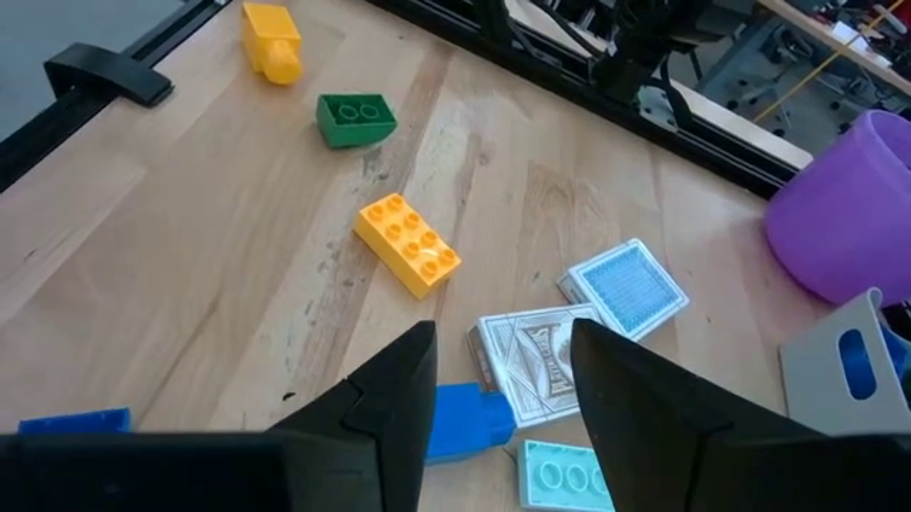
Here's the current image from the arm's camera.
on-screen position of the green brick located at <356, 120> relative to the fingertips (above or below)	Above
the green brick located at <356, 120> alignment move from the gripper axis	Left by 3.3 inches, then up by 1.3 inches
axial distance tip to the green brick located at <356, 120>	9.4 inches
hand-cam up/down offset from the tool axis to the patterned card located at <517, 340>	Down by 3.3 inches
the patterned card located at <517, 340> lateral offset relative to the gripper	Right by 0.9 inches
